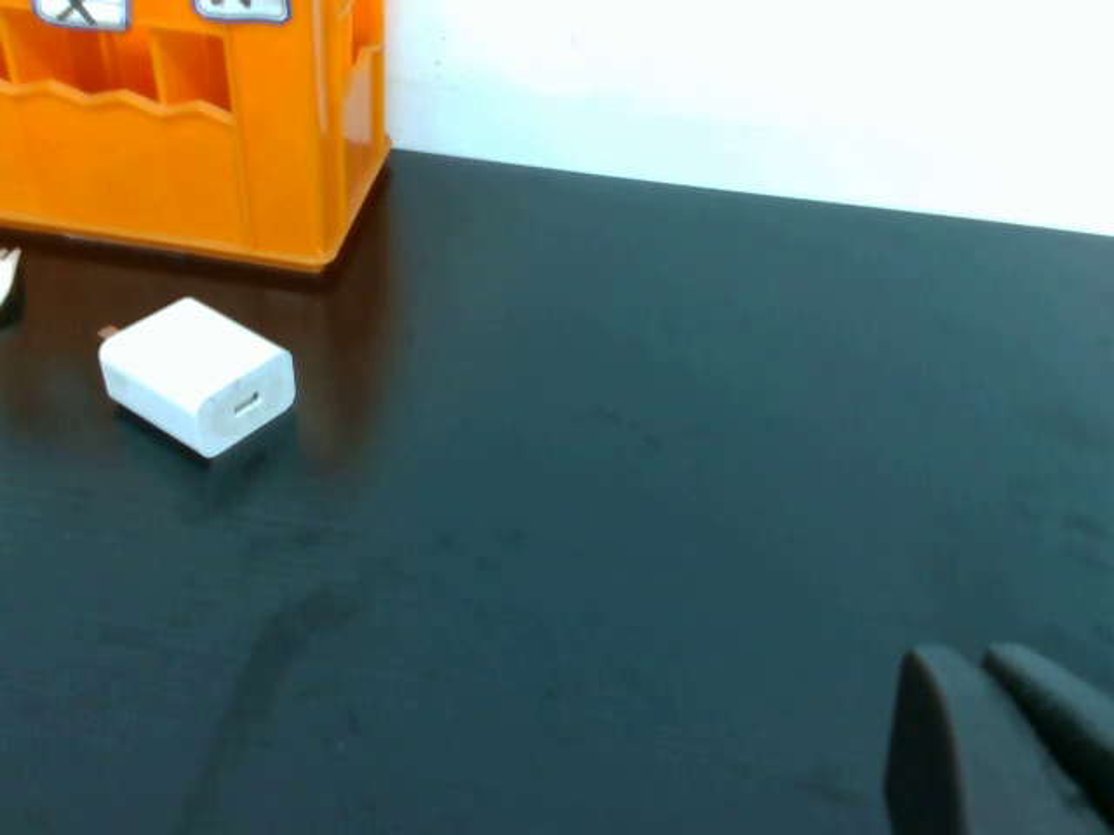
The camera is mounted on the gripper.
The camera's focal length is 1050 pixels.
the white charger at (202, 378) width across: 6.3 centimetres.
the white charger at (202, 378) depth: 39.0 centimetres.
